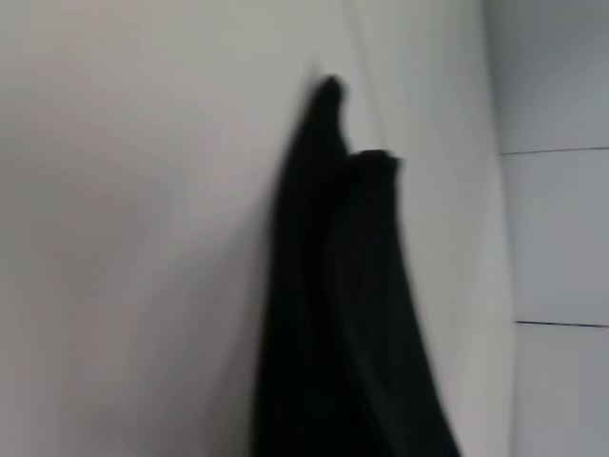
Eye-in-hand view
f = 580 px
Q: Tell me which of the spot at pixel x=196, y=228 and the spot at pixel x=49, y=81 sits nearer to the lens.
A: spot at pixel x=49, y=81
Q: distance camera the spot at pixel x=77, y=232
[mm] Number only.
A: 127
Q: the spot at pixel x=587, y=309 vs the spot at pixel x=174, y=53, which is further away
A: spot at pixel x=587, y=309
Q: Can you tell how far the spot at pixel x=78, y=322 is from the camera? [mm] Number only.
A: 127
Q: depth from camera for the spot at pixel x=198, y=171
[mm] Number only.
A: 170
Q: How far is the spot at pixel x=196, y=228 away from the spot at pixel x=78, y=322? [mm] Number only.
A: 49
